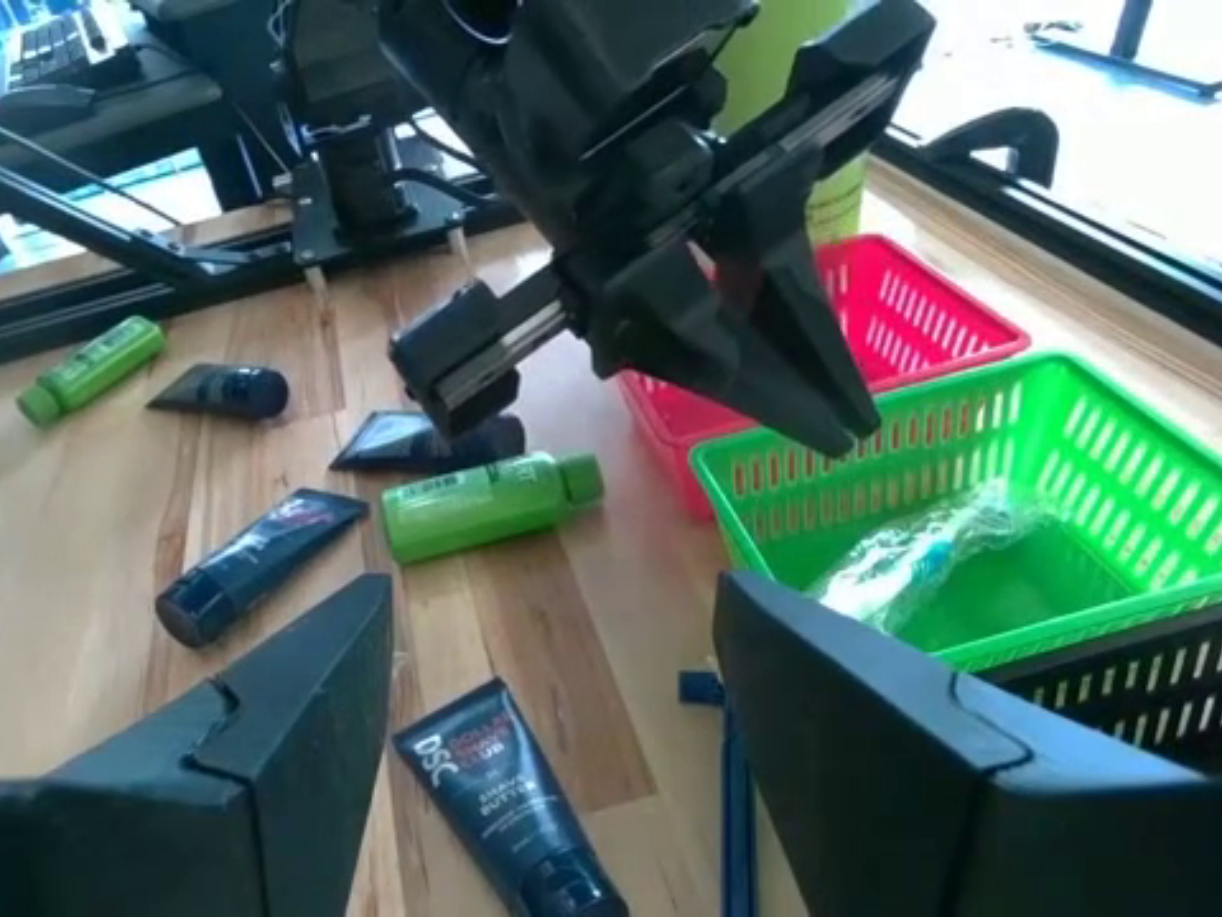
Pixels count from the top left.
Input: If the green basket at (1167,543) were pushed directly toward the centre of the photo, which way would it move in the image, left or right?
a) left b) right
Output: a)
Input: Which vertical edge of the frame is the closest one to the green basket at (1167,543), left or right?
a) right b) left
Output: a)
